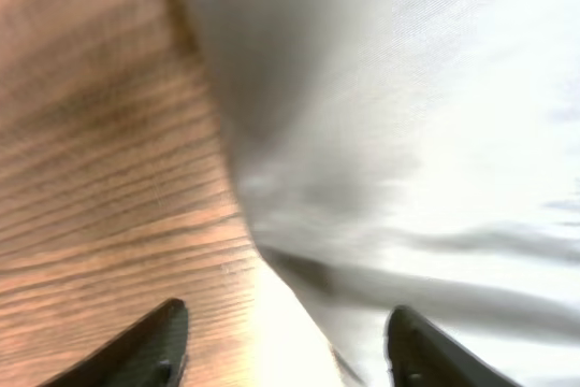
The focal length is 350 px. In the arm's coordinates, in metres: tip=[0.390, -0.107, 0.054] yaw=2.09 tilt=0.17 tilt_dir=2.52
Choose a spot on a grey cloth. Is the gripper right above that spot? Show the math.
Grey cloth: at (429, 116)
Spot straight below the gripper: (266, 218)
Error right in the image ≈ 0.068 m
Error up in the image ≈ 0.043 m
Image right, in the arm's axes = (cos(yaw), sin(yaw)) = (cos(2.09), sin(2.09)) = (-0.496, 0.868)
Image up, in the arm's axes = (-sin(yaw), cos(yaw)) = (-0.868, -0.496)
Move = error right · image right + error up · image up = 0.068 · (-0.496, 0.868) + 0.043 · (-0.868, -0.496) = (-0.071, 0.038) m
Goal = tip + move = (0.390, -0.107) + (-0.071, 0.038) = (0.319, -0.069) m
Length of the move = √((-0.071)² + 0.038²) = 0.081 m
Lined up (within 0.02 m)? 0.081 ≥ 0.02, so no
